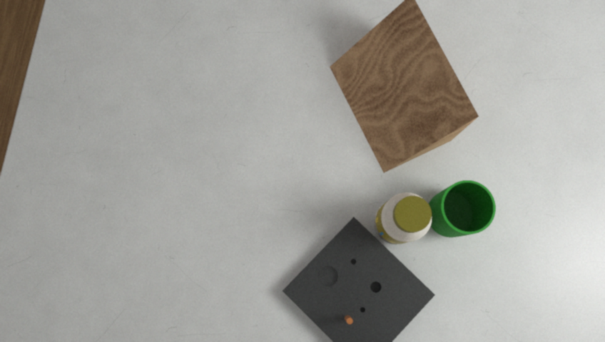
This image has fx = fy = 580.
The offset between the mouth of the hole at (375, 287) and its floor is 1.2 cm.
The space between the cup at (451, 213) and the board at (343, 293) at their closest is 4.6 cm.
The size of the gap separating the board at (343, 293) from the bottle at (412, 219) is 0.5 cm.
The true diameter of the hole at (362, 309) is 0.5 cm.
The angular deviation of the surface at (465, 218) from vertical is 90 deg.
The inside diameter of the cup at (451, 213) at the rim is 4.3 cm.
